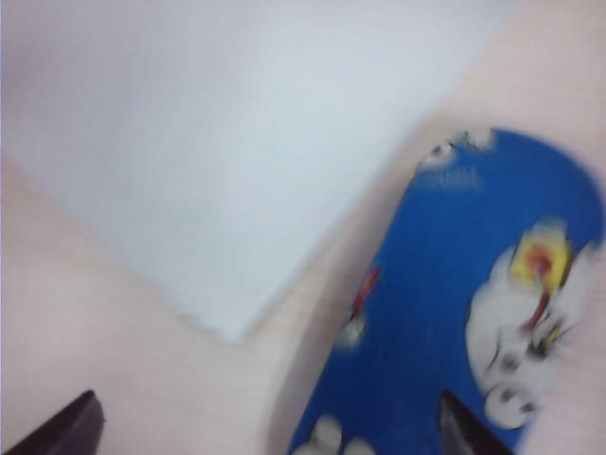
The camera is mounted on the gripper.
<question>For this image, determine the depth of the spot at <561, 147>.</question>
<answer>Around 0.167 m</answer>
<question>Which is farther from the spot the photo was taken from, the case @ <454, 313> or the spot at <186, 71>?</question>
<answer>The spot at <186, 71></answer>
<question>Next: the spot at <540, 336> or the spot at <293, 190>, which is closer to the camera?</question>
<answer>The spot at <540, 336></answer>
